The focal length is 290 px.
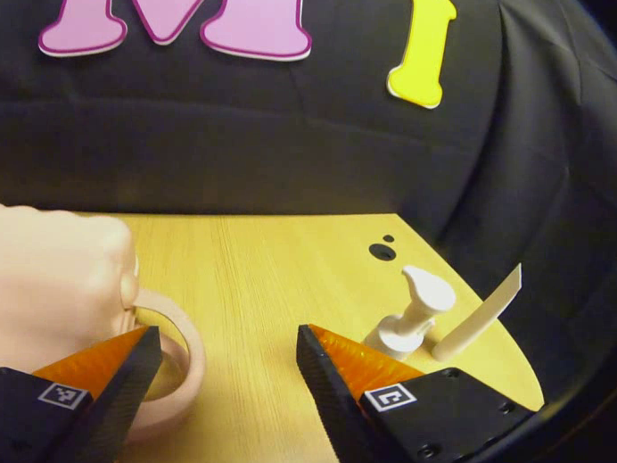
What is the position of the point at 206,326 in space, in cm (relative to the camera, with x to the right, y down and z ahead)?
(-11.7, 13.6, 31.7)

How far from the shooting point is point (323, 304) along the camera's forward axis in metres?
0.40

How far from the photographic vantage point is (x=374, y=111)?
0.45 m

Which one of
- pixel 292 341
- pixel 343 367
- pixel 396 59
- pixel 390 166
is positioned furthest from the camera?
pixel 390 166

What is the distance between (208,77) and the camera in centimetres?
30.3

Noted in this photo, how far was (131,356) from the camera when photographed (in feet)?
0.31

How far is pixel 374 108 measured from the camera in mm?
442

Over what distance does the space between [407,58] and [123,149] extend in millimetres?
505

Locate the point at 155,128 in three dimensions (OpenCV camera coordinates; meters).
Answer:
(-0.206, -0.161, 0.327)

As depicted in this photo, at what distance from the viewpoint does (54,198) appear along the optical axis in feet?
1.13

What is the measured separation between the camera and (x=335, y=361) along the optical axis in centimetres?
11.4

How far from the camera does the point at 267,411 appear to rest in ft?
0.81

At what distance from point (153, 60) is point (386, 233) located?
0.57m

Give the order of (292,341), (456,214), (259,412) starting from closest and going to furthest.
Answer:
(259,412) < (292,341) < (456,214)

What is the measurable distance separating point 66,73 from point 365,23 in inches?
17.50

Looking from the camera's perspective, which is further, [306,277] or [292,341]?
[306,277]

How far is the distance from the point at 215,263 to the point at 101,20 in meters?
0.43

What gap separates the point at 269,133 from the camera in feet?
1.34

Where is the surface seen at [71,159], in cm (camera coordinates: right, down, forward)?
(-34.8, -11.8, 30.4)

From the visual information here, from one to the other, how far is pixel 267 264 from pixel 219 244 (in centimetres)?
9.0

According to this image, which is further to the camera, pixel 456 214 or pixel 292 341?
pixel 456 214

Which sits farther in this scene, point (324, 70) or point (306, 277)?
point (306, 277)

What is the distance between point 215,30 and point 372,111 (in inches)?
11.55
